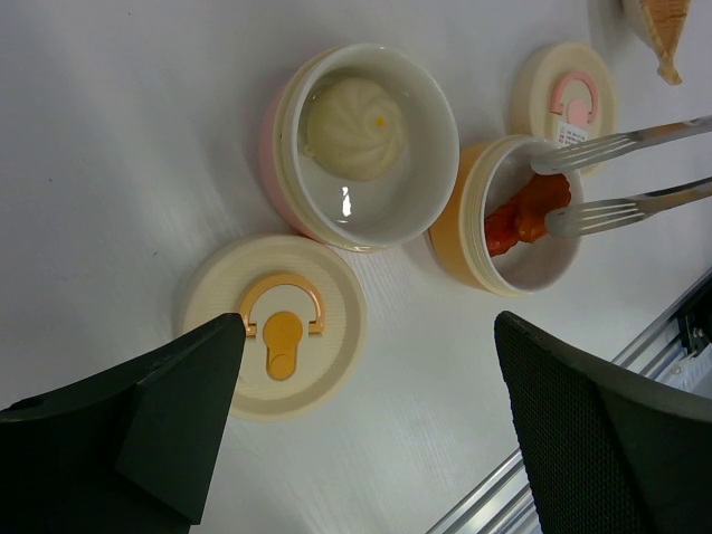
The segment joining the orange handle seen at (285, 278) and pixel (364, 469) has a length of 16.4 cm.
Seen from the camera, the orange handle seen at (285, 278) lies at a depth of 26.1 cm.
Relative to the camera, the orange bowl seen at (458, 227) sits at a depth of 28.9 cm.
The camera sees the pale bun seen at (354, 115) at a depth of 23.5 cm.
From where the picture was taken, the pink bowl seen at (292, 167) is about 21.8 cm away.
